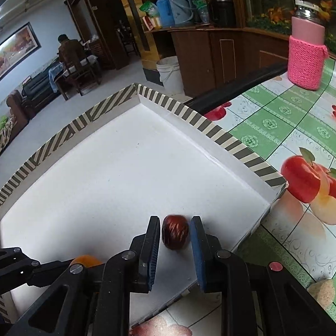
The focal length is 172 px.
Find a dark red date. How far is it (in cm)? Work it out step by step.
Pixel: (175, 233)
Endpoints: (175, 214), (175, 250)
Size in the image = 250 − 214 = 36 px
True size ≈ 2.8 cm
Depth = focal length × true size ÷ size in the image = 172 × 2.8 ÷ 36 = 13.4 cm
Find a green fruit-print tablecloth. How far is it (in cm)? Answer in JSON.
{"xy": [296, 126], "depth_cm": 18.2}
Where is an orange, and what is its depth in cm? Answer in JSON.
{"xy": [86, 259], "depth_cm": 11.6}
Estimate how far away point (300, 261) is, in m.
0.103
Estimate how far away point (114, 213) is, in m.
0.155
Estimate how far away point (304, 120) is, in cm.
18.4
